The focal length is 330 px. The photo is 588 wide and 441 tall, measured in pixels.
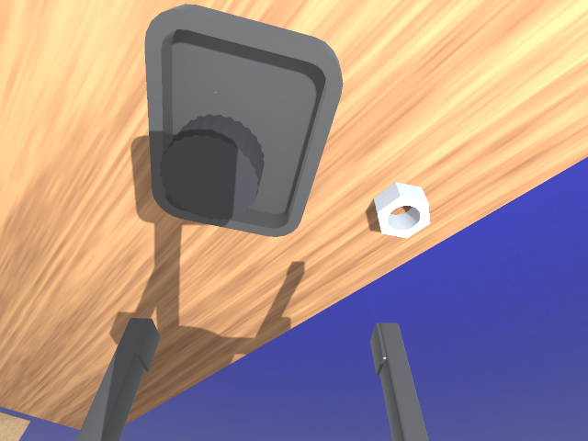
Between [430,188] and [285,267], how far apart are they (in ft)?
0.425

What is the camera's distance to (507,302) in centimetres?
142.4

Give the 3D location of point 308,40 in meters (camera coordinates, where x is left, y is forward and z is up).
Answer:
(-0.007, 0.158, 0.086)

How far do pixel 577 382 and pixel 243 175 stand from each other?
2466 millimetres

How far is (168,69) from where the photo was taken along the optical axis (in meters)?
0.174

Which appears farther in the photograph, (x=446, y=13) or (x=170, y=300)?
(x=170, y=300)

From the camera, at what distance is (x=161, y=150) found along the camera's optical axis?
0.631ft

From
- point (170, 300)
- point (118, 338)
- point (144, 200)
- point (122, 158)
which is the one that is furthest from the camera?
point (118, 338)

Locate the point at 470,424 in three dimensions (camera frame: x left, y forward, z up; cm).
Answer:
(-119.8, 224.0, -137.9)

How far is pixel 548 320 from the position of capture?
148.8 centimetres

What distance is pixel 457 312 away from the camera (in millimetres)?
1483

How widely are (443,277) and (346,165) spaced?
1.289 meters

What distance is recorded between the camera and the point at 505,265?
1286mm

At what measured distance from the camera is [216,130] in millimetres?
180

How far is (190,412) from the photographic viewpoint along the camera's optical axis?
2.325 meters

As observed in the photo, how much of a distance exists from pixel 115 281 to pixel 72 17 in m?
0.212

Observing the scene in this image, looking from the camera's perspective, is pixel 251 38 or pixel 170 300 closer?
pixel 251 38
